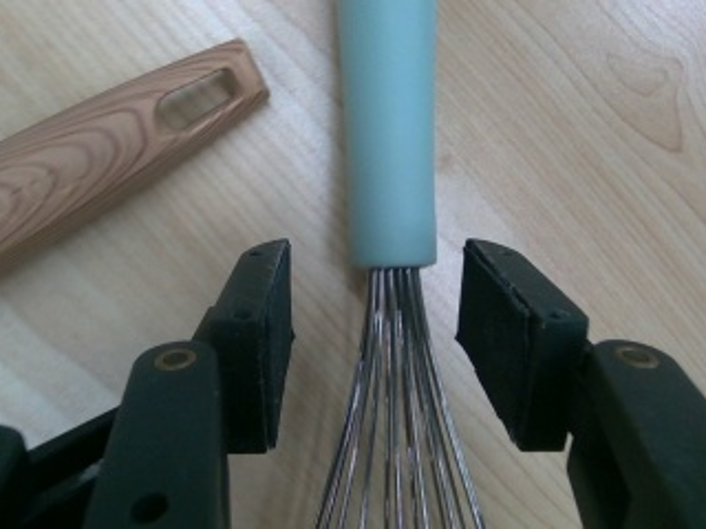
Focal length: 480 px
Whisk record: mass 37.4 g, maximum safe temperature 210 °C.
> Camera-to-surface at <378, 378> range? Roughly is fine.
About 11 centimetres.
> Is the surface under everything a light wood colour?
Yes, the surface is a light wood colour.
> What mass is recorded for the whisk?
The whisk's recorded mass is 37.4 g.
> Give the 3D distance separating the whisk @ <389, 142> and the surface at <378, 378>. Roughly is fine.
About 6 centimetres.
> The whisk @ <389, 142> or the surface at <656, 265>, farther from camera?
The surface at <656, 265>.
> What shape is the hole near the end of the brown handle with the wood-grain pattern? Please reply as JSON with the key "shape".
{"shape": "elongated rounded slot"}
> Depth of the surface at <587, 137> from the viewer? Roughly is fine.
About 14 centimetres.
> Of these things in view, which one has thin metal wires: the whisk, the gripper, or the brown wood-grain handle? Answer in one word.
Whisk
